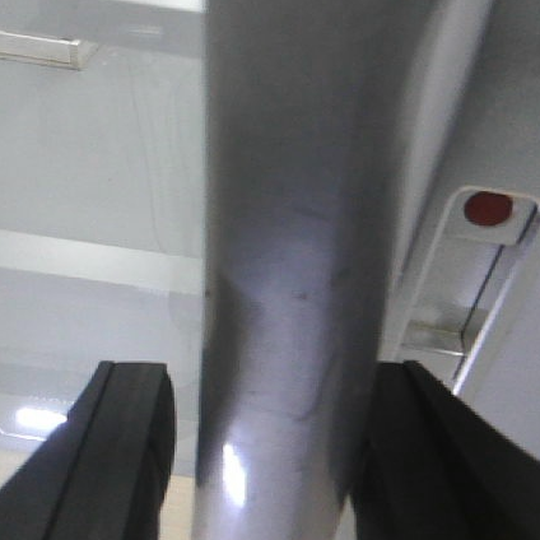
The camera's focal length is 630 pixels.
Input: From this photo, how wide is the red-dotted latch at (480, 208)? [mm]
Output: 24 mm
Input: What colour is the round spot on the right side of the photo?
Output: The round spot is dark red.
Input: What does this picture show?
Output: A close-up of a thick, shiny grey bar between two dark gripper fingers, with pale grey panels and a fitting with a round spot behind it.
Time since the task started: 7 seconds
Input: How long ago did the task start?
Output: 7 seconds ago
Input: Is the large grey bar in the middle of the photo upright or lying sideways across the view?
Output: The bar runs upright through the view.
